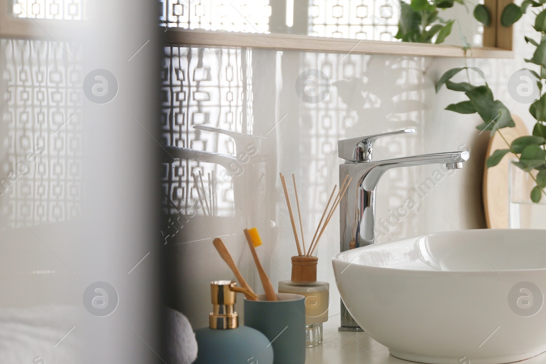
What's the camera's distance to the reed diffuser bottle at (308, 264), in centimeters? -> About 146.9 centimeters
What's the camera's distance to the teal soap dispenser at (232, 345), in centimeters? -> About 124.0 centimeters
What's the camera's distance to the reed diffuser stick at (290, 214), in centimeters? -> About 151.0 centimeters
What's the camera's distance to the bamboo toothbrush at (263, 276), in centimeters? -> About 132.9 centimeters
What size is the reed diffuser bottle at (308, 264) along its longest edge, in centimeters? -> About 21.1 centimeters
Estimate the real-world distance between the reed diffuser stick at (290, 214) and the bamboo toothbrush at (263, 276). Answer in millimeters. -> About 193 millimeters
